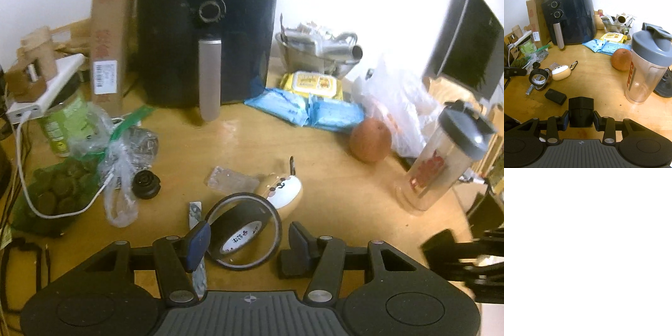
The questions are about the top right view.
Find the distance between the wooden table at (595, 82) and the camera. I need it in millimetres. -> 311mm
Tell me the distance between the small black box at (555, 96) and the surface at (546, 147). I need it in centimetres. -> 24.2cm
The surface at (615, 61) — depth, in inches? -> 12.2in
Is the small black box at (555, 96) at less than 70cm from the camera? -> yes
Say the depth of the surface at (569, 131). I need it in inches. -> 8.7in
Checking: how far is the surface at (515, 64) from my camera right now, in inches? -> 15.6in
